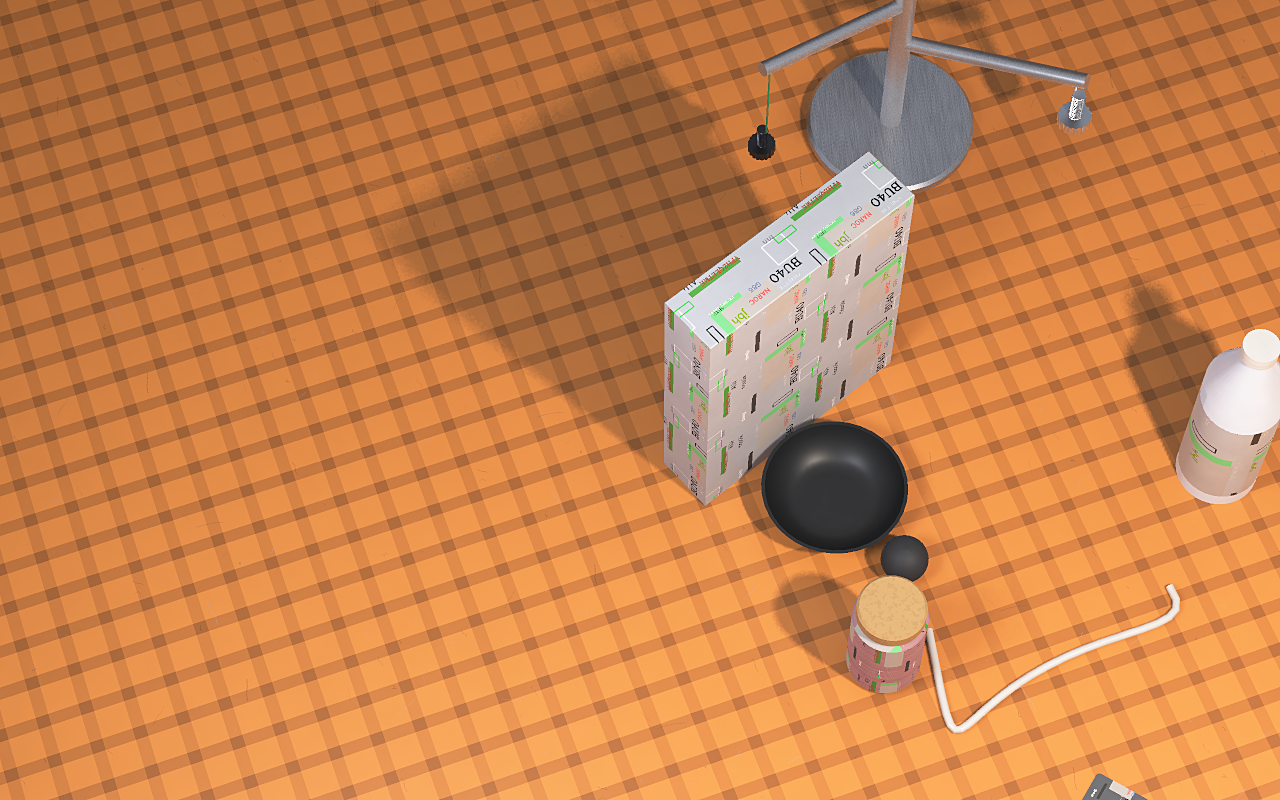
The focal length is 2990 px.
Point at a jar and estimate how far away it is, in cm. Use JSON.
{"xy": [887, 634], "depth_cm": 234.9}
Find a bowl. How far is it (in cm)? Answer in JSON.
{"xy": [834, 487], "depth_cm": 252.8}
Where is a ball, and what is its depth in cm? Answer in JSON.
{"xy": [904, 557], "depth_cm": 246.0}
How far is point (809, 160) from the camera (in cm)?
268.3
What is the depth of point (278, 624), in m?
2.477
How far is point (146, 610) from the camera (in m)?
2.484
